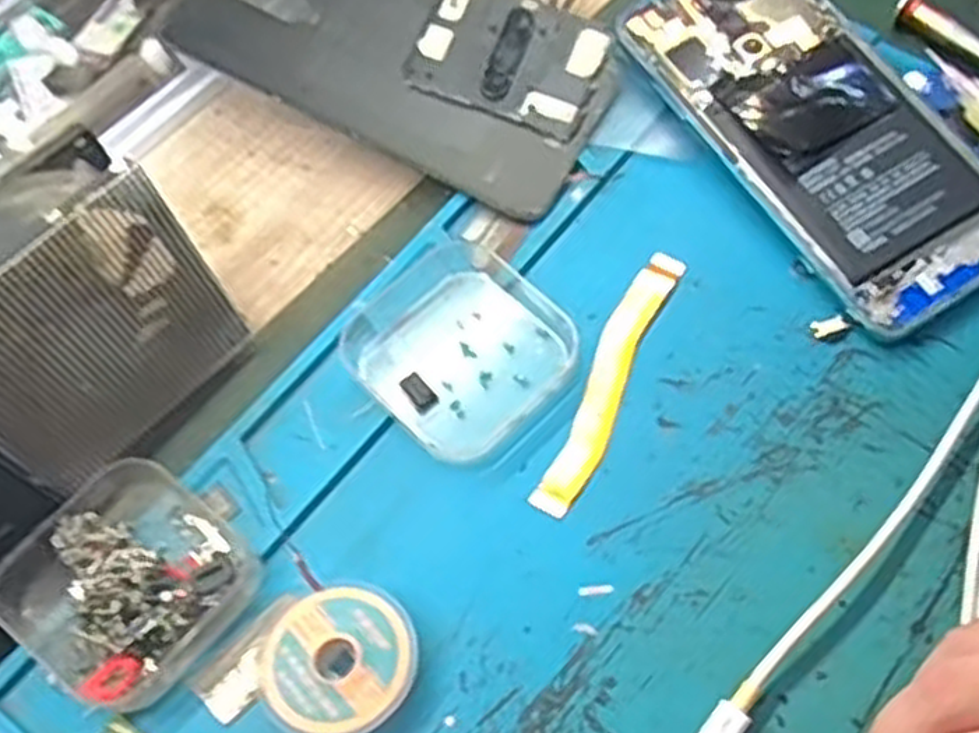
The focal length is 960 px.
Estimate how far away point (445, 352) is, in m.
0.313
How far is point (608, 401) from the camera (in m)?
0.315
